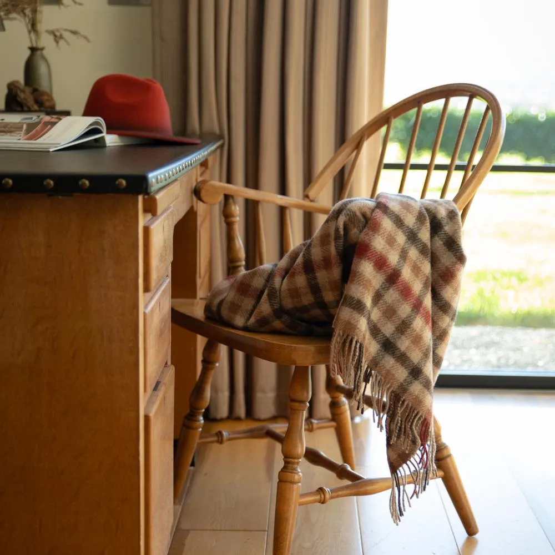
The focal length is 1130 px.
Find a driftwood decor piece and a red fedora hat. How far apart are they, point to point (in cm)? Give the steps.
Driftwood decor piece: at (27, 98), depth ~ 304.2 cm
Red fedora hat: at (132, 108), depth ~ 282.8 cm
Gap across the image ~ 31.7 cm
Depth gap = 304.2 - 282.8 = 21.4 cm
Total distance = sqrt(gap across the image**2 + depth gap**2) = sqrt(31.7**2 + 21.4**2) = 38.2 cm
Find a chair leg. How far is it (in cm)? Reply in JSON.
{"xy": [195, 417], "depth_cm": 280.5}
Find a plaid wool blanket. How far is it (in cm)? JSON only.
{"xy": [369, 313], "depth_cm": 234.9}
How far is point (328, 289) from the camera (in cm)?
242.0
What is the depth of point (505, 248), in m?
3.94
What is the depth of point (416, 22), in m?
3.56
